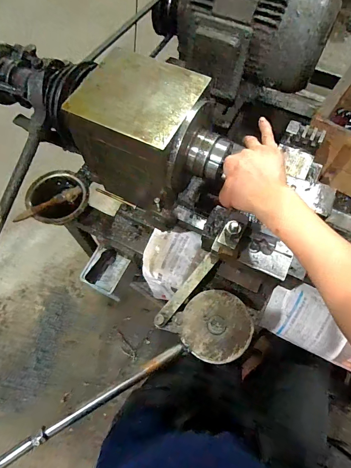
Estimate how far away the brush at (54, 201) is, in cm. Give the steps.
Edges: (16, 216), (81, 193)
Physical size across the view ≈ 15.2 cm
Size in pixels = sqrt((81 - 16)^2 + (216 - 193)^2) = 69 px
Focal length ≈ 300 px
Distance = focal length * physical size / size in pixels = 300 * 15.2 / 69 = 66.1 cm
